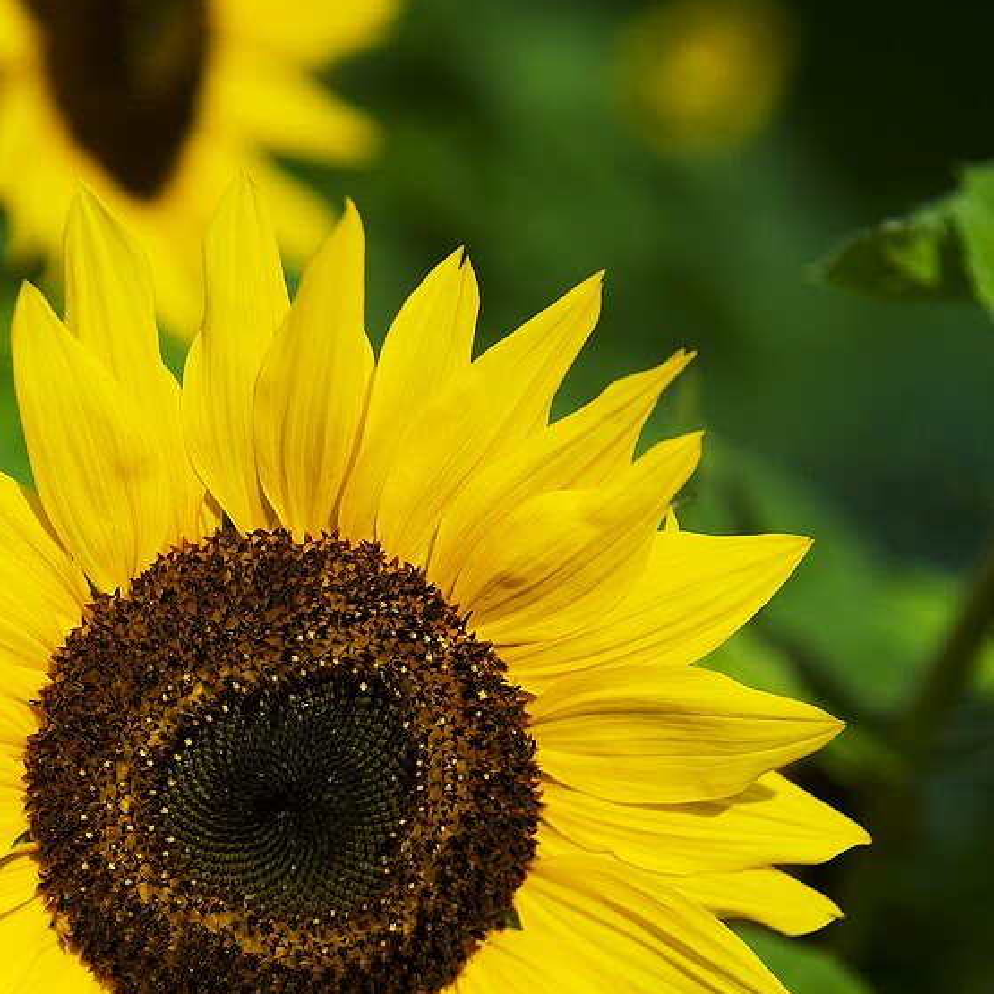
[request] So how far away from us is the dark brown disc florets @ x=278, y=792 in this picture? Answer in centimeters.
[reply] 46.0 centimeters
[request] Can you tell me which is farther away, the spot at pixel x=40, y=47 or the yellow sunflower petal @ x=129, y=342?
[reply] the spot at pixel x=40, y=47
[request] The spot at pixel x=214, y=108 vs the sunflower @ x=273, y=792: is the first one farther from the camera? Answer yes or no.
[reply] yes
